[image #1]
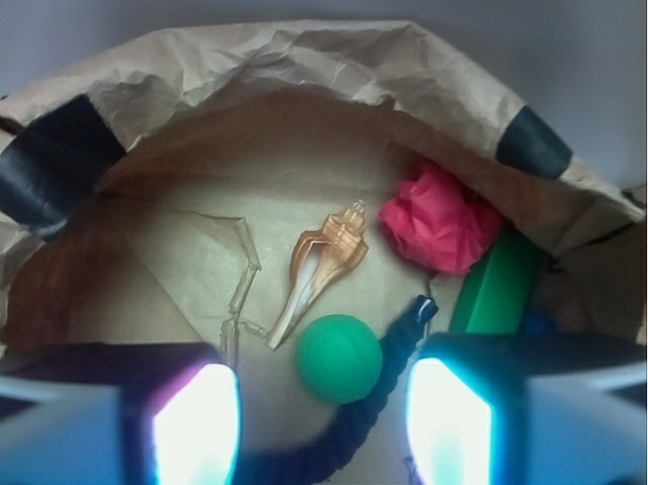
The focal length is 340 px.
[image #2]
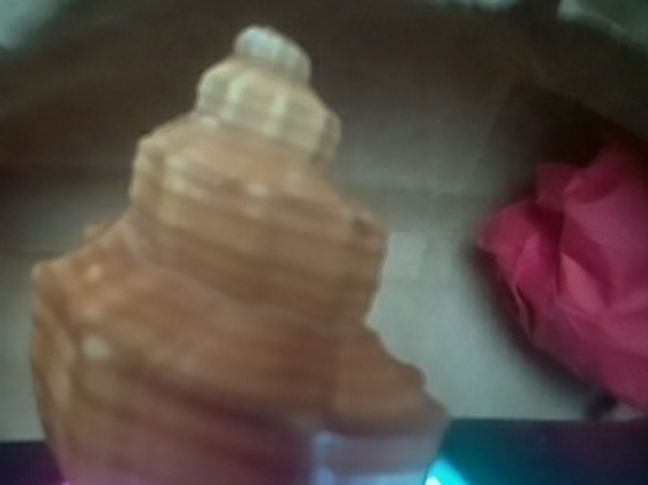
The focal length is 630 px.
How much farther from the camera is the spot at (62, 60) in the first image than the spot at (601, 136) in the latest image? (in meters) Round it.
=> 0.06 m
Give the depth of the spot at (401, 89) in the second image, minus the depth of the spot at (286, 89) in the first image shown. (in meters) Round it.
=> 0.03 m
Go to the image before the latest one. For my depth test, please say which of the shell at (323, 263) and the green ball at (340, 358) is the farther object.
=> The shell
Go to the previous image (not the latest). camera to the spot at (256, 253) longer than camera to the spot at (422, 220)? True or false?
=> True
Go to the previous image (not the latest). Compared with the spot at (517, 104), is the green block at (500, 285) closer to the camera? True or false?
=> False
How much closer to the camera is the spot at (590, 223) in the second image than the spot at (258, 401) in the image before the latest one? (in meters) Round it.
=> 0.05 m
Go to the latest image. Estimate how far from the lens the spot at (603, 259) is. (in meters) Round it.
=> Roughly 0.12 m
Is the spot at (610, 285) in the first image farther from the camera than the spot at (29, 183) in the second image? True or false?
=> False
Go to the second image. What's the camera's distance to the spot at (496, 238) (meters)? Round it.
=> Roughly 0.14 m
